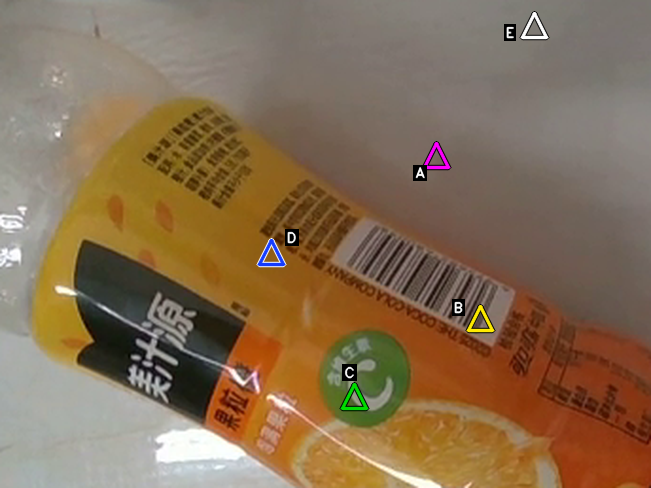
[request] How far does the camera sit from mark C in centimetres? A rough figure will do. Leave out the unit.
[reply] 13
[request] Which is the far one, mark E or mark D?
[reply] mark E
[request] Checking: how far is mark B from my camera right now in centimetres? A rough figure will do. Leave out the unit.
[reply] 13
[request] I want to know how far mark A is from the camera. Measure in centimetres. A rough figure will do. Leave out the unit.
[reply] 17
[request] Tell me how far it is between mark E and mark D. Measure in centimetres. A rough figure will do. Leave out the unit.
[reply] 8
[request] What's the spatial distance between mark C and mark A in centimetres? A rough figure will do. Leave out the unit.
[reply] 7
